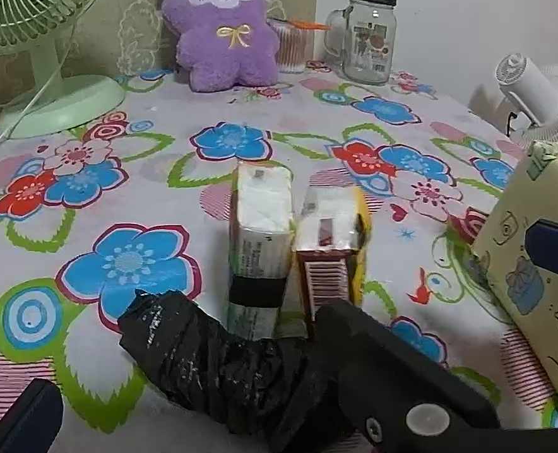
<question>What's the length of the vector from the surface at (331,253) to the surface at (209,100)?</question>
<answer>364 mm.</answer>
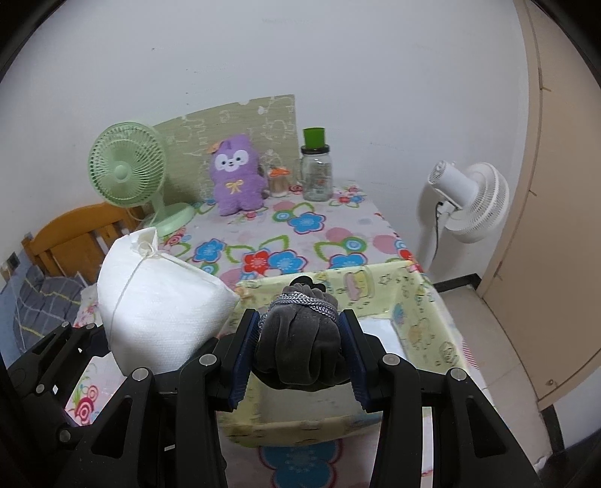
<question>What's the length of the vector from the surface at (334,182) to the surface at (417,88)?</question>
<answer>436 mm.</answer>
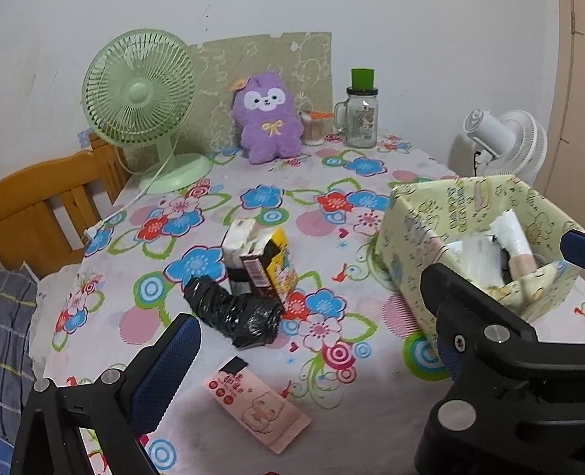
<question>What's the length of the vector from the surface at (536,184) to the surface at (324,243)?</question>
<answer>1290 mm.</answer>
